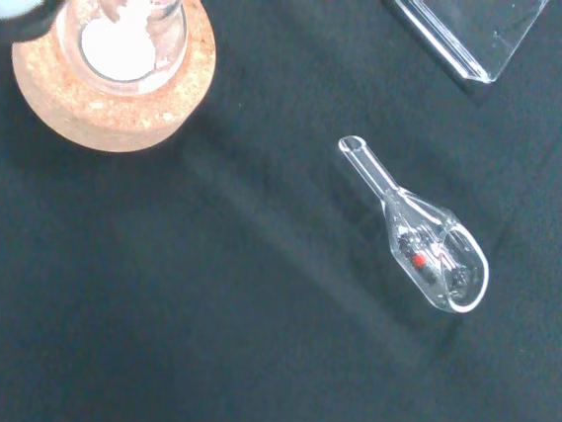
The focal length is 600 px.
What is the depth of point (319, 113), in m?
0.31
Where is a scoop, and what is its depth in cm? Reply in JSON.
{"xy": [419, 231], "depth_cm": 30.1}
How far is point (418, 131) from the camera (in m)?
0.33
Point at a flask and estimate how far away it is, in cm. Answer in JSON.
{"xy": [123, 41], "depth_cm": 23.7}
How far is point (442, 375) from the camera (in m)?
0.31
